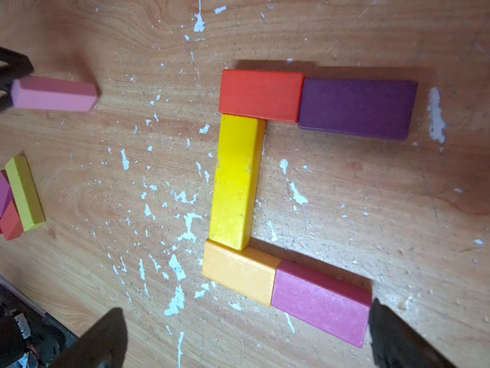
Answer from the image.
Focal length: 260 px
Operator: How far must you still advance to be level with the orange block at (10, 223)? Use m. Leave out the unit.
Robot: 0.224
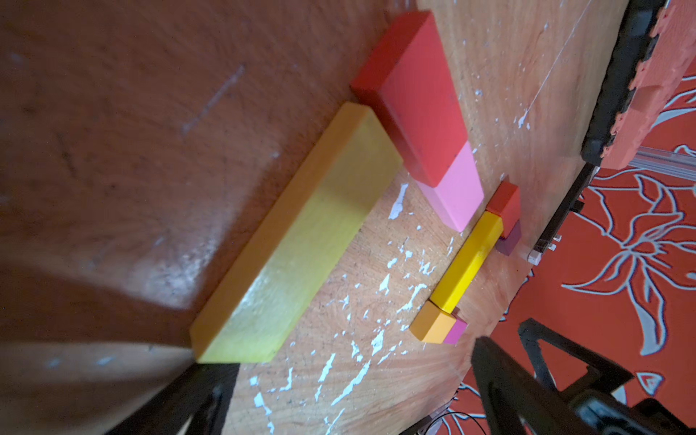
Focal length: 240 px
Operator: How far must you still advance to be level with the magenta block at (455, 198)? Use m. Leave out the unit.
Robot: 0.062
